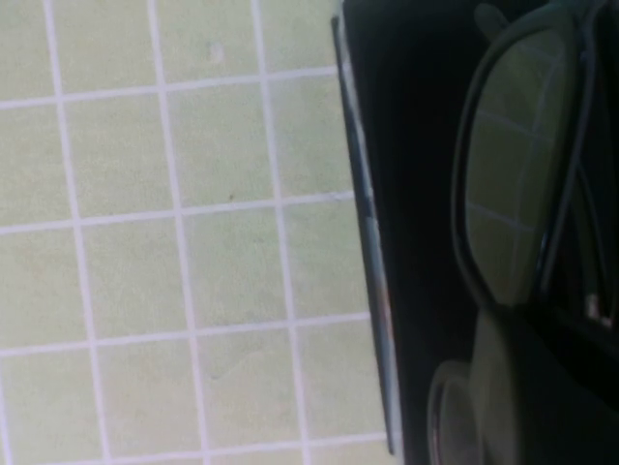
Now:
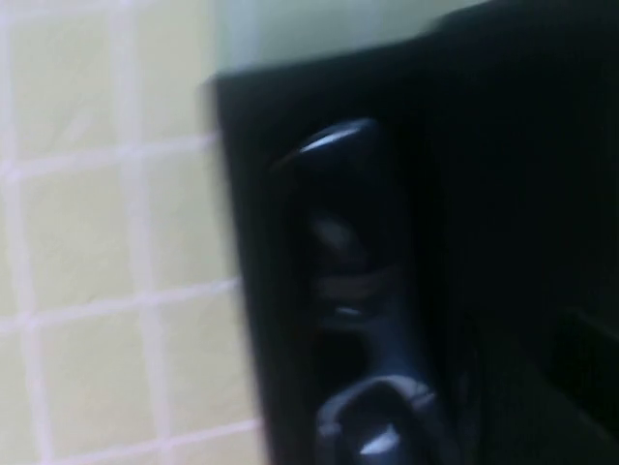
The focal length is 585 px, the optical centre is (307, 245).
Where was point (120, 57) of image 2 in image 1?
out of view
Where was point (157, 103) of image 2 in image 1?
out of view
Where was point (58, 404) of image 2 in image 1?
[196, 262]
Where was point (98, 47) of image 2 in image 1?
out of view
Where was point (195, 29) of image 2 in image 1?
out of view
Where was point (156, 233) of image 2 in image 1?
[295, 112]
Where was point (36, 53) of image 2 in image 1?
out of view
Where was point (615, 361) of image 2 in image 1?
on the gripper
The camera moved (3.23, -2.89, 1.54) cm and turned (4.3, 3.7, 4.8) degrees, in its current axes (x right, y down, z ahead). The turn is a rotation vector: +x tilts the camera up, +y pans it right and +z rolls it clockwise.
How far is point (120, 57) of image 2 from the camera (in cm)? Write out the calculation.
In image 1: out of view, so can't triangulate
Depth by eye ≈ 21.3 cm
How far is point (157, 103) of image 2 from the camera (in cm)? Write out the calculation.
In image 1: out of view, so can't triangulate
Depth by eye ≈ 21.4 cm
